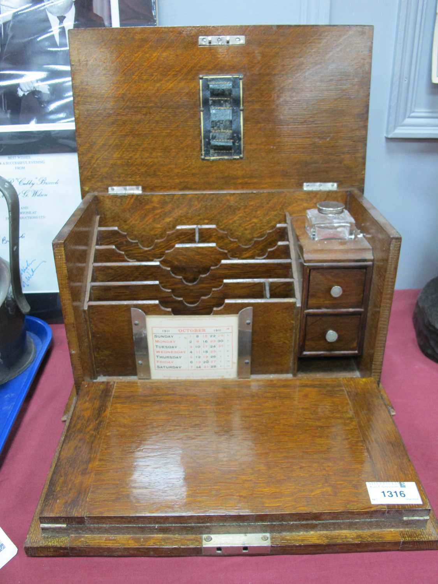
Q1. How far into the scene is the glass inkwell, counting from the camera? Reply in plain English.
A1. The depth of the glass inkwell is 88.2 cm.

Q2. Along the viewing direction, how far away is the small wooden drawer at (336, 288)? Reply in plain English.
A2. In camera coordinates, the small wooden drawer at (336, 288) has a depth of 86.5 cm.

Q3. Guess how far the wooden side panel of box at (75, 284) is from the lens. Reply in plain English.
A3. Looking through the camera, the wooden side panel of box at (75, 284) is about 84.1 cm away.

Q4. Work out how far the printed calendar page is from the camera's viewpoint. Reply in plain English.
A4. In this image, the depth of the printed calendar page is roughly 86.1 cm.

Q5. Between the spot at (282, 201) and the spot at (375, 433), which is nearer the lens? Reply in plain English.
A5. Of the two, the spot at (375, 433) and the spot at (282, 201), the one nearest the camera is the spot at (375, 433).

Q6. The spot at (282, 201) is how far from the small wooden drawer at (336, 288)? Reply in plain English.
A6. As the crow flies, the small wooden drawer at (336, 288) to the spot at (282, 201) is 16.2 cm.

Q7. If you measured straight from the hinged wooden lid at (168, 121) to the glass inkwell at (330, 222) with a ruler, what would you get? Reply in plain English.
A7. A string stretched from the hinged wooden lid at (168, 121) to the glass inkwell at (330, 222) would measure 23.2 cm.

